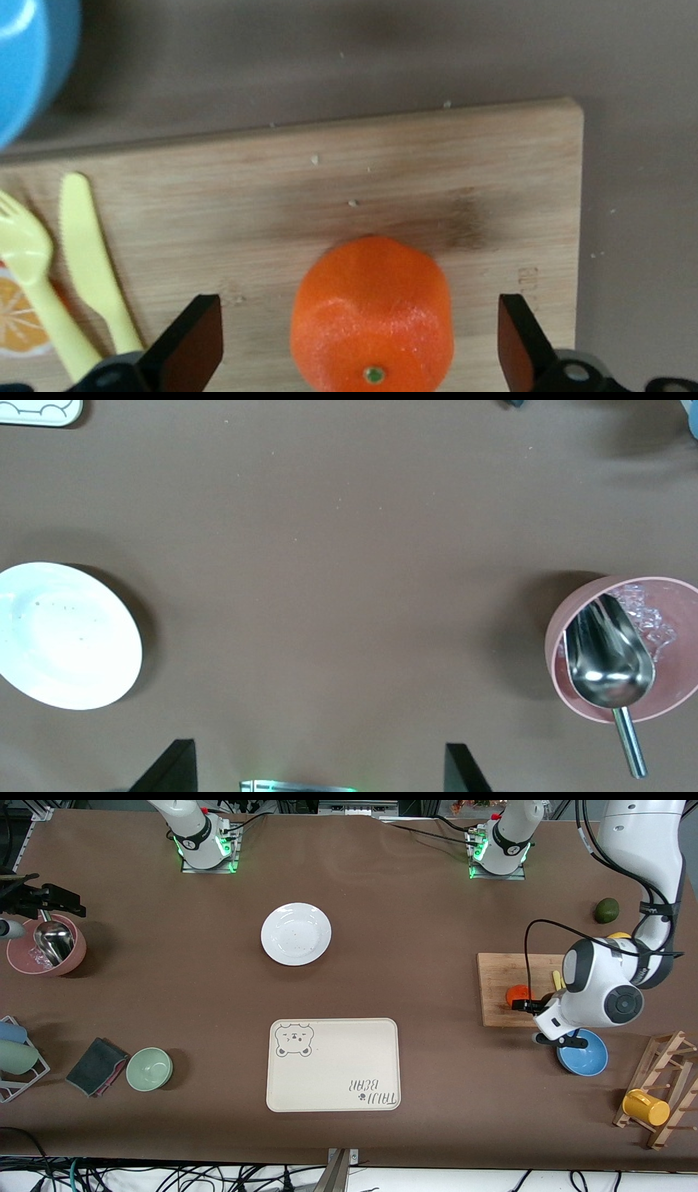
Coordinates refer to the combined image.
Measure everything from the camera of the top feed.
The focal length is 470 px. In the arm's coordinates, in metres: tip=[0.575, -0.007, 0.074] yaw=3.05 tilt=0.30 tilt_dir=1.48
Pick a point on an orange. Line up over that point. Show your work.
Orange: at (372, 319)
Spot straight below the gripper: (368, 208)
Error right in the picture ~ 0.004 m
Error up in the picture ~ -0.018 m
Picture right, in the arm's axes = (cos(yaw), sin(yaw)) = (cos(3.05), sin(3.05)) = (-0.996, 0.091)
Picture up, in the arm's axes = (-sin(yaw), cos(yaw)) = (-0.091, -0.996)
Move = error right * picture right + error up * picture up = 0.004 * (-0.996, 0.091) + (-0.018) * (-0.091, -0.996) = (-0.002, 0.018) m
New position = tip + move = (0.575, -0.007) + (-0.002, 0.018) = (0.573, 0.011) m
Distance to move = sqrt((-0.002)**2 + 0.018**2) = 0.018 m
Lined up before moving (within 0.02 m)? 0.018 < 0.02, so yes
